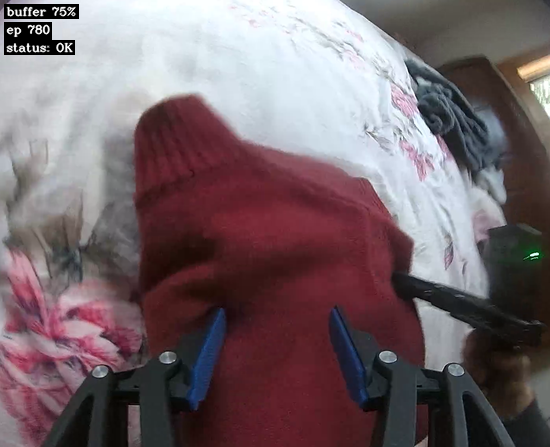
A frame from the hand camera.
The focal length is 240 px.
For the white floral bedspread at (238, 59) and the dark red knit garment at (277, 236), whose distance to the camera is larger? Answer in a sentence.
Between the white floral bedspread at (238, 59) and the dark red knit garment at (277, 236), the more distant from the lens is the white floral bedspread.
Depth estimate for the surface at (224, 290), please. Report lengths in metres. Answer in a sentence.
The range from the camera to the surface at (224, 290) is 0.120 metres.
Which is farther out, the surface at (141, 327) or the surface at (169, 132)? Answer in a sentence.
Between the surface at (141, 327) and the surface at (169, 132), the greater distance from the camera belongs to the surface at (169, 132).
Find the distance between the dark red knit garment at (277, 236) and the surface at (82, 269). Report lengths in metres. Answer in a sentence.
From the dark red knit garment at (277, 236) to the surface at (82, 269) it is 0.114 metres.
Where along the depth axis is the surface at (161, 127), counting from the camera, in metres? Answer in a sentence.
The distance from the camera to the surface at (161, 127) comes out to 0.142 metres.
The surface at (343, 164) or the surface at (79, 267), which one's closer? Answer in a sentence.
Of the surface at (79, 267) and the surface at (343, 164), the one in front from the camera's view is the surface at (79, 267).
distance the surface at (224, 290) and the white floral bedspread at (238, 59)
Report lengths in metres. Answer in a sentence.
As the crow flies, the surface at (224, 290) to the white floral bedspread at (238, 59) is 0.265 metres.
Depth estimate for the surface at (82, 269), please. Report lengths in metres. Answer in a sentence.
The surface at (82, 269) has a depth from the camera of 0.099 metres.
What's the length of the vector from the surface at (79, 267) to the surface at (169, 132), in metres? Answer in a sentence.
The Euclidean distance from the surface at (79, 267) to the surface at (169, 132) measures 0.100 metres.
